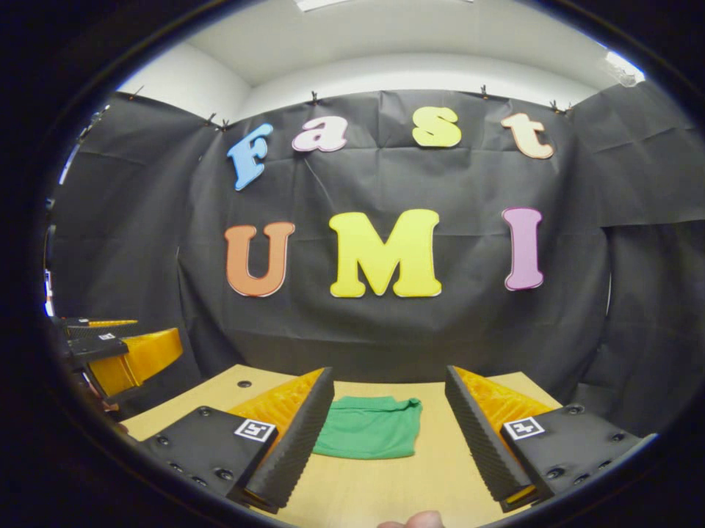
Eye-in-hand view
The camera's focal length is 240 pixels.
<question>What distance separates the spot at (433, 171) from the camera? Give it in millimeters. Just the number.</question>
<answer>763</answer>
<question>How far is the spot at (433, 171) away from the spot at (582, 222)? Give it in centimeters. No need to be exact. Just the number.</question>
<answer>66</answer>
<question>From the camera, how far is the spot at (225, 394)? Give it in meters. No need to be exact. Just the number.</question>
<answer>0.56</answer>
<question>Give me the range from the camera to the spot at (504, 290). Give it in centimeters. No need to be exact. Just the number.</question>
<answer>64</answer>
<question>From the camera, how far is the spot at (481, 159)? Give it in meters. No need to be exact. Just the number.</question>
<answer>0.73</answer>
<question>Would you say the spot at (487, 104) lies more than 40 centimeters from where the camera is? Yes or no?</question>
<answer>yes</answer>
